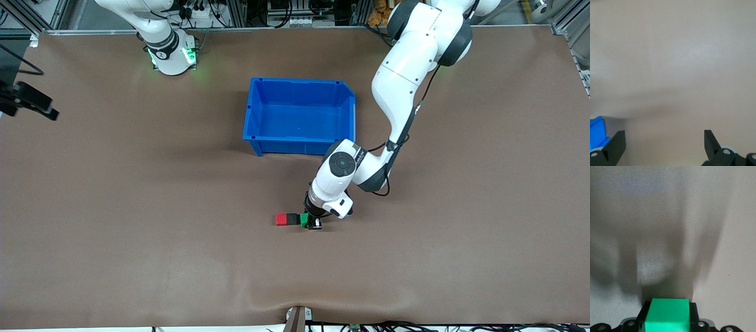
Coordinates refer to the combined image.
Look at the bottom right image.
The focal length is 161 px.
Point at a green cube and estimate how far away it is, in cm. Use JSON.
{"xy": [667, 325], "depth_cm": 12.0}
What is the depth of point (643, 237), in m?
0.131
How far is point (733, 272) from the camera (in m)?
0.160
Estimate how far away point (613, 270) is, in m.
0.139
